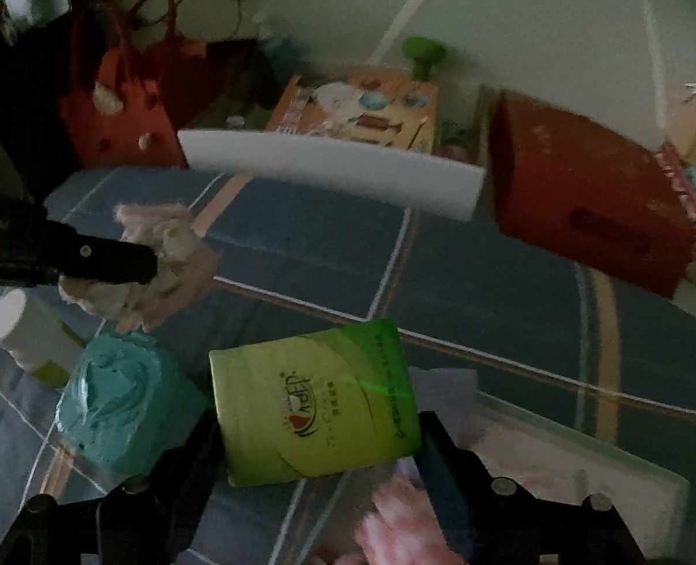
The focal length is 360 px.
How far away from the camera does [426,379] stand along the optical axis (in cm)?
21.5

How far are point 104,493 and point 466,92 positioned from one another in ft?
2.45

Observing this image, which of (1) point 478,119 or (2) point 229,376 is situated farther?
(1) point 478,119

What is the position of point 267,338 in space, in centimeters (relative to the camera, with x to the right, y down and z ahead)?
(-6.4, 4.5, 27.9)

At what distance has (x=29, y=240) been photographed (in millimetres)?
96

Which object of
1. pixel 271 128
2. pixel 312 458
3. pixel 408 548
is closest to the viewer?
pixel 312 458

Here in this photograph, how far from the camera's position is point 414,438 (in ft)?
0.33

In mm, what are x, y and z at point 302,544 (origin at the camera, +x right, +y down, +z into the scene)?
(-26, 169, 186)

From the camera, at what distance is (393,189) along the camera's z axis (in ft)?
1.34

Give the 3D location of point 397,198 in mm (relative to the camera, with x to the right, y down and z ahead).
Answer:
(59, -100, 415)

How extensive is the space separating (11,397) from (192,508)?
0.35m

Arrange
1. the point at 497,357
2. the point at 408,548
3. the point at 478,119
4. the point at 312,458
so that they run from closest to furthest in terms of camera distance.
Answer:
the point at 312,458 < the point at 408,548 < the point at 497,357 < the point at 478,119

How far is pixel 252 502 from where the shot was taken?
0.20 m

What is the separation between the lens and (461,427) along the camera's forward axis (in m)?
0.20

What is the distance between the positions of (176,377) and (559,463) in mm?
275

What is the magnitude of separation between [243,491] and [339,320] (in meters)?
0.15

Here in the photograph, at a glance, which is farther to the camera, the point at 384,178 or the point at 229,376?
the point at 384,178

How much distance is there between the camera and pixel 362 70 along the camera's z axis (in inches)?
23.23

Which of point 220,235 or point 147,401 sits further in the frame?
point 220,235

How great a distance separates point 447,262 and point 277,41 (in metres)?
0.51

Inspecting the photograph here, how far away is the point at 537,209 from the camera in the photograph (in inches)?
15.97

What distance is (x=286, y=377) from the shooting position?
0.10 meters

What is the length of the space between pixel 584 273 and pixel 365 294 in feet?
0.81
